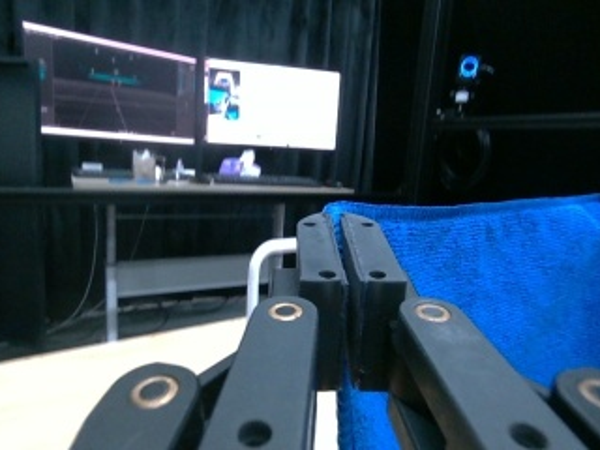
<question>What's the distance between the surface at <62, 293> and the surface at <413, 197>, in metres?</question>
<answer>The distance is about 1.591 metres.</answer>
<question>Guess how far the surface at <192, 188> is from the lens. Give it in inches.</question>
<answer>Around 49.6 inches.</answer>
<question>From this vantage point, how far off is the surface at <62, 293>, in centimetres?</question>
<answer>Approximately 181.5 centimetres.</answer>
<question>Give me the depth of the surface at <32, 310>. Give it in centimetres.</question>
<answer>It's roughly 139.1 centimetres from the lens.</answer>
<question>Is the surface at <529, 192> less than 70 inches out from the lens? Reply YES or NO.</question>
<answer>YES</answer>
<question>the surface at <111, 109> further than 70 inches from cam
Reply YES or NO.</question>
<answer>NO</answer>
